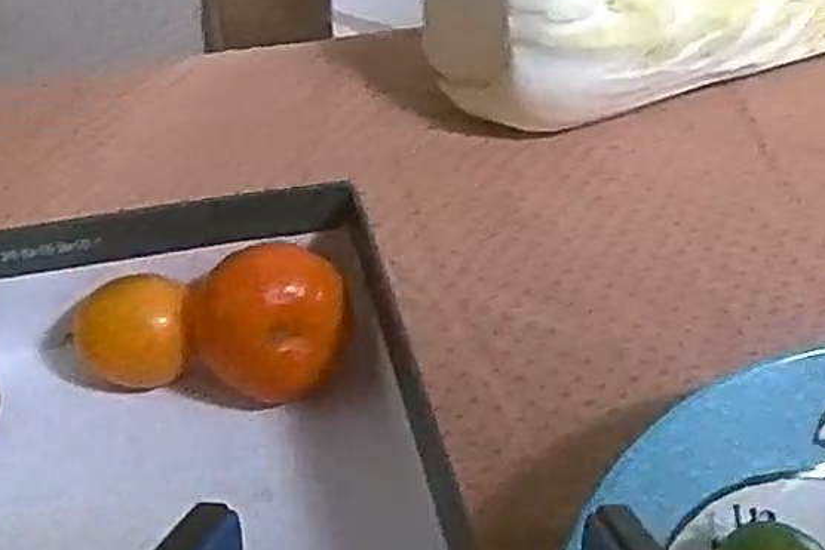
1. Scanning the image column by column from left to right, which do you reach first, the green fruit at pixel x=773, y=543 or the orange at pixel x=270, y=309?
the orange
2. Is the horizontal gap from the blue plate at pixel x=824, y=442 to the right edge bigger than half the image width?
no
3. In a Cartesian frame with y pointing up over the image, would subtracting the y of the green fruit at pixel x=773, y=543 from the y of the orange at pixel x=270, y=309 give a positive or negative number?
positive
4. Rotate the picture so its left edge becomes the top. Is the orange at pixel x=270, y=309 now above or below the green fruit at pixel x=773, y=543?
above
